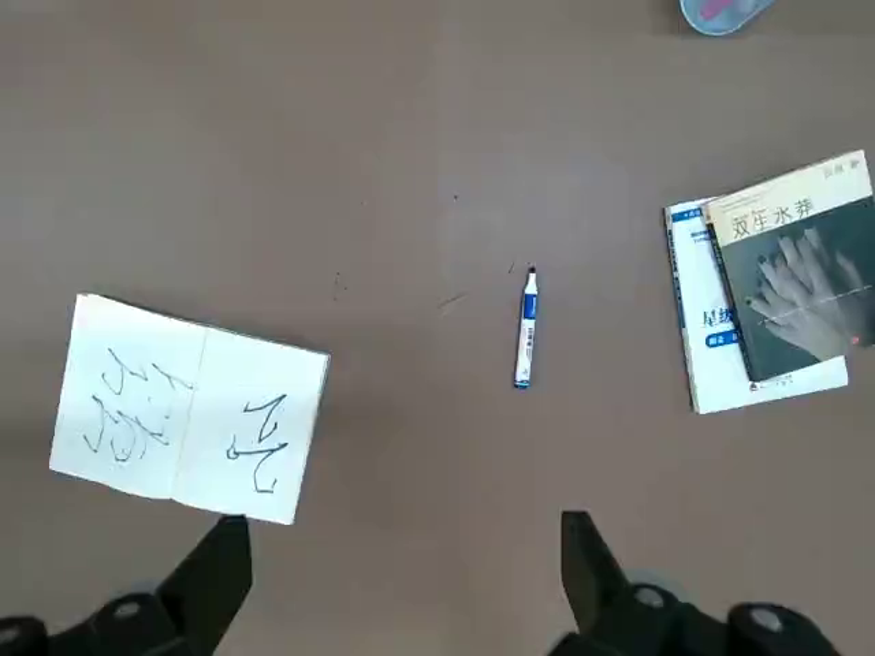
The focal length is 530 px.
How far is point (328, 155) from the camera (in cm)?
57.8
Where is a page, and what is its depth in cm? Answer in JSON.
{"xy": [131, 358], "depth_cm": 59.8}
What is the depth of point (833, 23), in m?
0.560
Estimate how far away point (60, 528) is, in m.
0.632
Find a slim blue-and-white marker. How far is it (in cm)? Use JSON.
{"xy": [529, 294], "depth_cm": 58.7}
